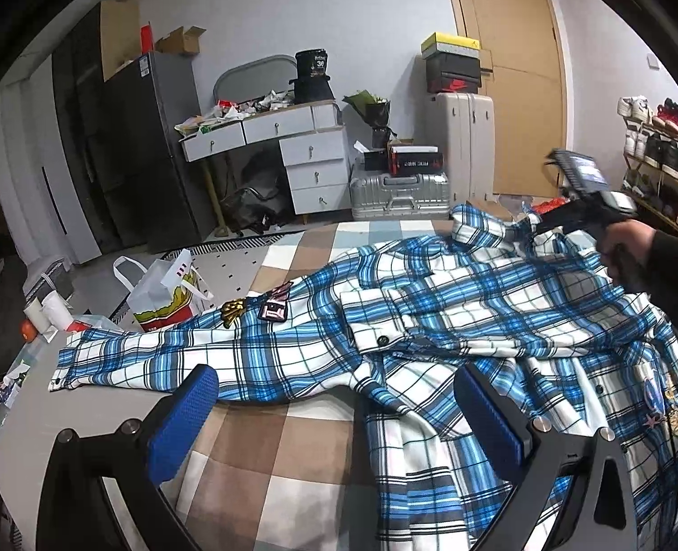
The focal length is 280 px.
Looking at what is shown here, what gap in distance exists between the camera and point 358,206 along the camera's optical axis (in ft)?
4.031

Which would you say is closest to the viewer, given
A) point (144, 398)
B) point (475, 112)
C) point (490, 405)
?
point (490, 405)

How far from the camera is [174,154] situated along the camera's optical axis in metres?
1.325

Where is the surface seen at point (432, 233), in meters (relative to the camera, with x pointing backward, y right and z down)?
(-0.478, 0.169, -0.078)

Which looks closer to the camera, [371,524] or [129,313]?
[371,524]

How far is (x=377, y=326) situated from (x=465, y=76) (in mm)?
1483

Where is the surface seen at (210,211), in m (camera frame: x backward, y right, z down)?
(-1.725, -0.876, -0.444)

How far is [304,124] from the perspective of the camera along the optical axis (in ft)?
4.070

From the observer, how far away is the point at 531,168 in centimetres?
162.4

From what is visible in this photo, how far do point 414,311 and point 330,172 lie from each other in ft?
4.039

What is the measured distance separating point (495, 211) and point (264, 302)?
1.209 meters

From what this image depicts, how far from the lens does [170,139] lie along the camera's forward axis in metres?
1.279

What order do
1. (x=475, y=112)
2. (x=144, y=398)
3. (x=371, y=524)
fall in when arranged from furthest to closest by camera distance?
(x=475, y=112)
(x=144, y=398)
(x=371, y=524)

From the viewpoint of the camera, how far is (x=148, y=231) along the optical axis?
5.392ft

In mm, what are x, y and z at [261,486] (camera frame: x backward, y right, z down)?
(-165, -62, 166)

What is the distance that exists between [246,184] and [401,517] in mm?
1745

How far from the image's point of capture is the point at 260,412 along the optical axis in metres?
0.226

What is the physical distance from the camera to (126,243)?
1.759 meters

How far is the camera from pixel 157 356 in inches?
8.57

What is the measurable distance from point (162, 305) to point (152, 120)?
124.5cm

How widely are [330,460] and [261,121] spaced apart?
1.461 m

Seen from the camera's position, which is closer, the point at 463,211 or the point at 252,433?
the point at 252,433

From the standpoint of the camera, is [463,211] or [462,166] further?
[462,166]
